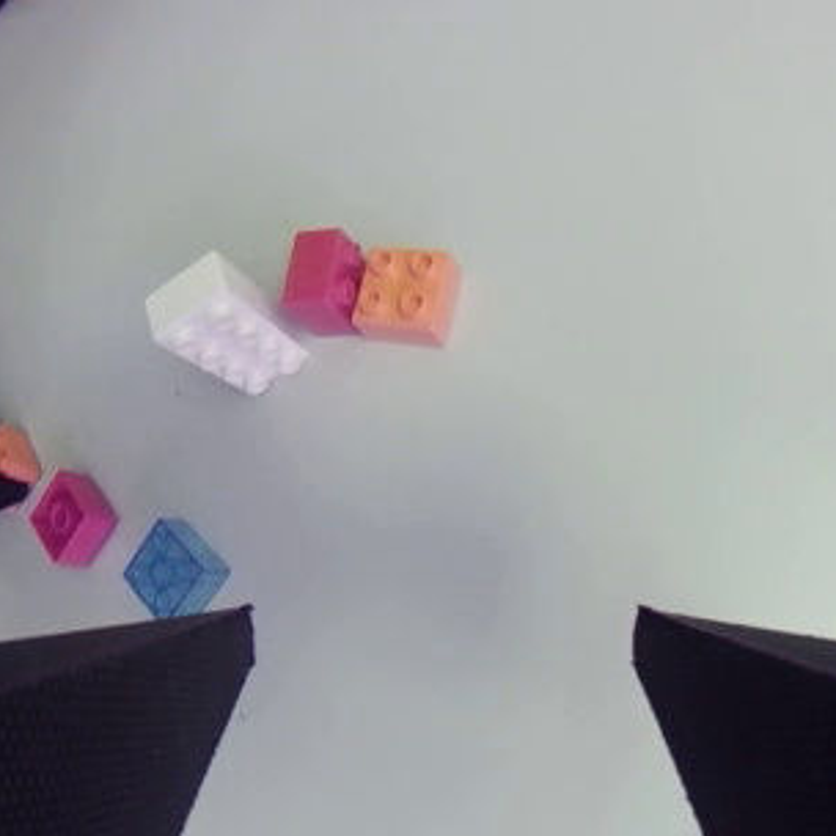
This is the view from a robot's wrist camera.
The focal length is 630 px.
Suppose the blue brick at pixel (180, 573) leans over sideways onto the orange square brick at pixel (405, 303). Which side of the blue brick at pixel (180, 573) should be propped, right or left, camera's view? Right
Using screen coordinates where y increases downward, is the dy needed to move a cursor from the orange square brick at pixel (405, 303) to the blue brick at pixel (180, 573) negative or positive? Positive
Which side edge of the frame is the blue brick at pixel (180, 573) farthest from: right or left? Right
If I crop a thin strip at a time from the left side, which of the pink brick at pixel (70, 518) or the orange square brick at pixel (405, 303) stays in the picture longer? The orange square brick
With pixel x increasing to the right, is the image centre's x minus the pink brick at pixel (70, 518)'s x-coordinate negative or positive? Positive
